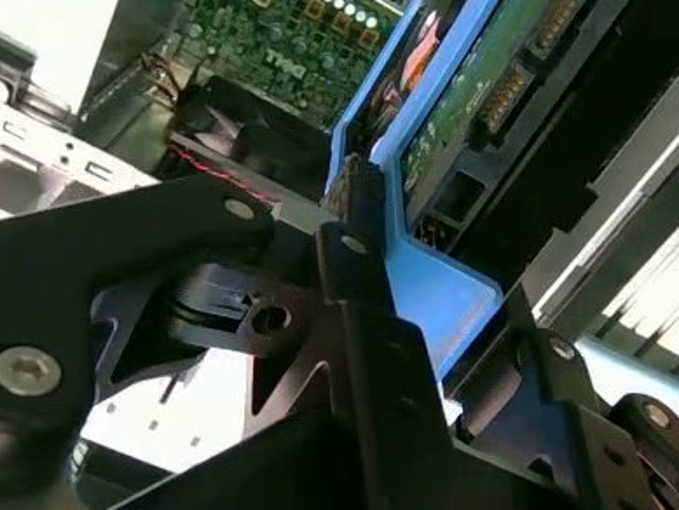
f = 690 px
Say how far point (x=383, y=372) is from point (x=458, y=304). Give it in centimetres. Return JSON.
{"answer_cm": 5.3}
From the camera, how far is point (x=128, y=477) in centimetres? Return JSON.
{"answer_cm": 129.2}
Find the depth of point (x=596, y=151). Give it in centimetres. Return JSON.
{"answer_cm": 13.3}
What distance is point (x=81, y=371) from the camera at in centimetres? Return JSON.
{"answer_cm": 7.4}
